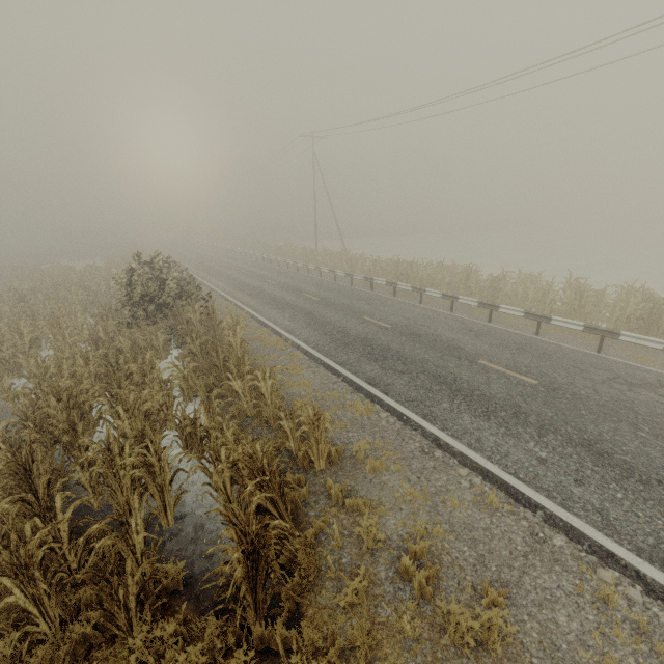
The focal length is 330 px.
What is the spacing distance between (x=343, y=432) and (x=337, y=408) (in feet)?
3.21

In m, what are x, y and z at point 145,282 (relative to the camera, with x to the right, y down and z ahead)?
(-7.02, -1.86, 12.52)

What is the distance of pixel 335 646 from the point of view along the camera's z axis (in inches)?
153

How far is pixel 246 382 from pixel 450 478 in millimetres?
5010

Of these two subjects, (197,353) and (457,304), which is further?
(457,304)

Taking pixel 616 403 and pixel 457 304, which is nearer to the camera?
pixel 616 403

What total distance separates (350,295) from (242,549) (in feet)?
52.8

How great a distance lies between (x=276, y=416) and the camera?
782cm

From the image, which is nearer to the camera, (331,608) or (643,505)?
(331,608)

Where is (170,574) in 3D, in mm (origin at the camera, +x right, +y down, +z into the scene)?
(-2289, 3438, 4711)

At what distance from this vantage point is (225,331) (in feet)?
35.8

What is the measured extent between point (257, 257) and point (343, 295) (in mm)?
22953

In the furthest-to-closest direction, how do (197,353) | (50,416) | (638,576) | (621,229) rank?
1. (621,229)
2. (197,353)
3. (50,416)
4. (638,576)

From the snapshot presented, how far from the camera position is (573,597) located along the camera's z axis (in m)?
4.35

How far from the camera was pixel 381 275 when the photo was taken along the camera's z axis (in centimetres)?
2173

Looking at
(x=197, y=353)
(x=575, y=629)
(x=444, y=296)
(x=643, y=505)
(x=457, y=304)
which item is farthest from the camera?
(x=457, y=304)

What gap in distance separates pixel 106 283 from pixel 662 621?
25.4 metres

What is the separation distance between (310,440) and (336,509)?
137cm

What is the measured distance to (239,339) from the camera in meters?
10.8

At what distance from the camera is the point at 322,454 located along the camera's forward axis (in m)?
6.56

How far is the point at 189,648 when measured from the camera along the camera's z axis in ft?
12.5
